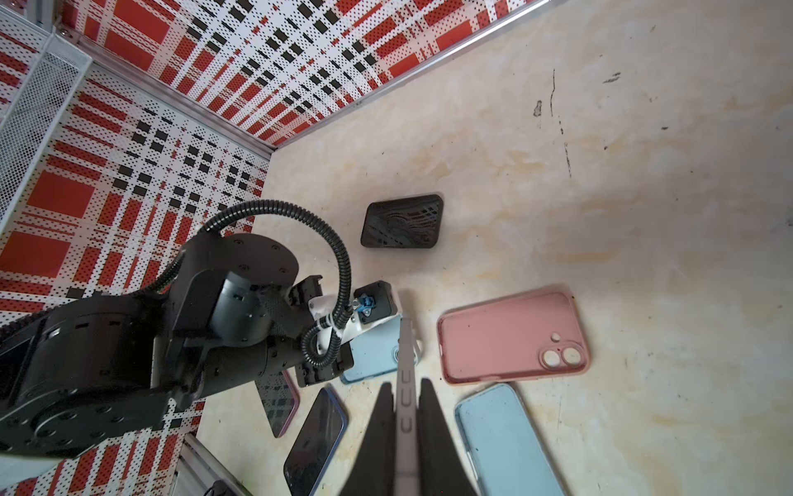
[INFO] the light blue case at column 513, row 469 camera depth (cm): 25.9
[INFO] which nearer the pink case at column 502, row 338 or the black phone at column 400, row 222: pink case
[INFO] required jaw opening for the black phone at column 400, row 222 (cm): 7.3
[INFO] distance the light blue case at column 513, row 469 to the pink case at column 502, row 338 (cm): 10.9
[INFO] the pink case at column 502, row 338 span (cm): 14.7
